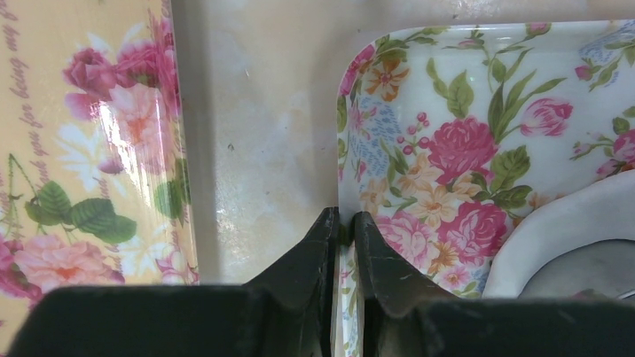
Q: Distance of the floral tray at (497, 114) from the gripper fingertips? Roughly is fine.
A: Approximately 7 cm.
